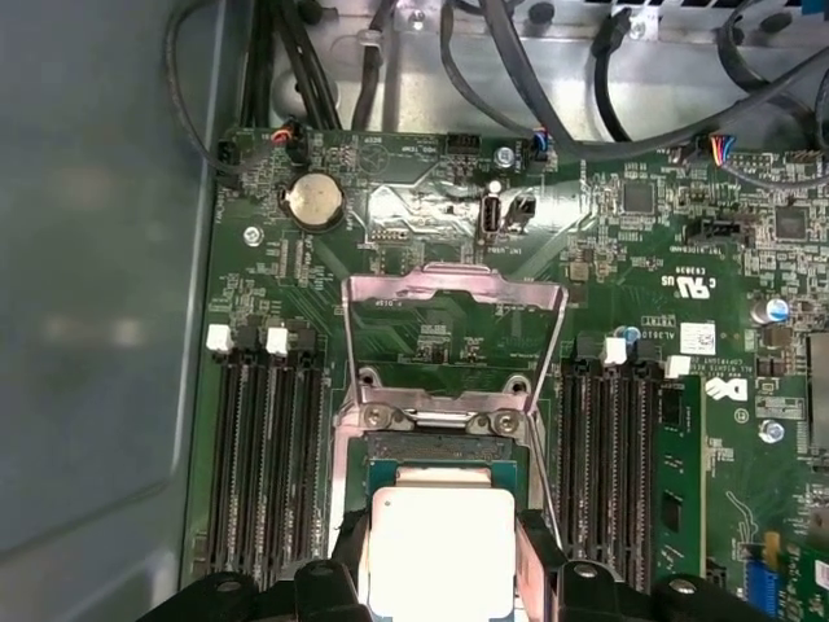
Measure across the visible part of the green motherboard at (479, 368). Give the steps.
Real size: about 22.0 cm
Edge pixels: (205, 352), (811, 389)
Apparent size = sqrt((811 - 205)^2 + (389 - 352)^2) = 607 px
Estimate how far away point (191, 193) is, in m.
0.183
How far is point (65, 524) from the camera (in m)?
0.125
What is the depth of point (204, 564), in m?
0.181
